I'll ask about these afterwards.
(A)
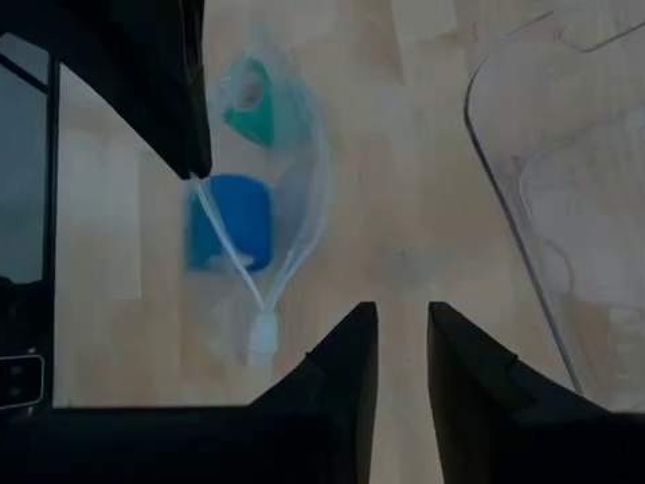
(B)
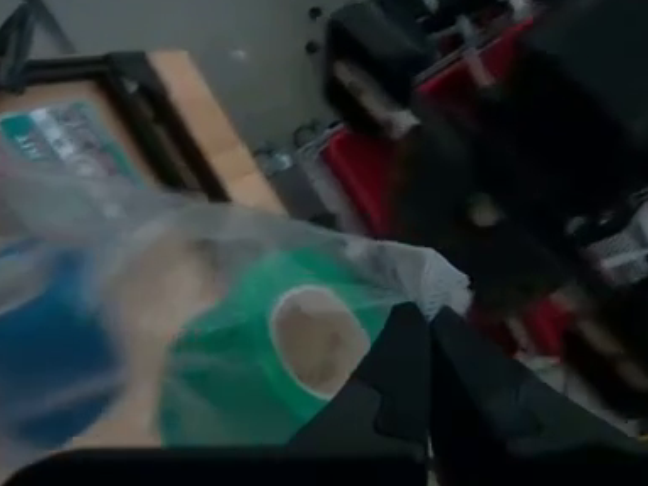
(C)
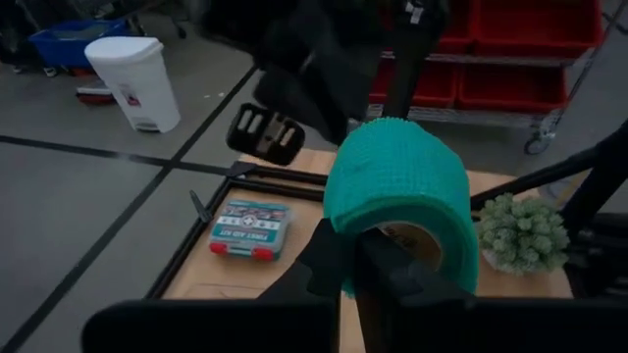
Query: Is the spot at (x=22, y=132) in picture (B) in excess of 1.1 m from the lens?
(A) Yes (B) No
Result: B
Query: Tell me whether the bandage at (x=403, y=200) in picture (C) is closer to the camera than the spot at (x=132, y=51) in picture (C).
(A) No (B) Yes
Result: B
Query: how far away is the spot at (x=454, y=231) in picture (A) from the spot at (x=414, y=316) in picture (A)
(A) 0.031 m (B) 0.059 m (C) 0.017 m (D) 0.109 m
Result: B
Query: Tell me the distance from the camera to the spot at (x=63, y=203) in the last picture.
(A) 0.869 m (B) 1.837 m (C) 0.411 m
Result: B
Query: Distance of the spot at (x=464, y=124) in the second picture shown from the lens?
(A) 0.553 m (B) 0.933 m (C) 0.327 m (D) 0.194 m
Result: D
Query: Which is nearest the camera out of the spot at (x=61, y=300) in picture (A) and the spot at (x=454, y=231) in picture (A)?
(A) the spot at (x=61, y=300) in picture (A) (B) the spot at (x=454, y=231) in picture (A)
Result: B
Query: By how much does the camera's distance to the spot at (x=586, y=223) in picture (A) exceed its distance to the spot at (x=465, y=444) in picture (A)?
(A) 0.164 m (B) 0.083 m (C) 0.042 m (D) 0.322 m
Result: A
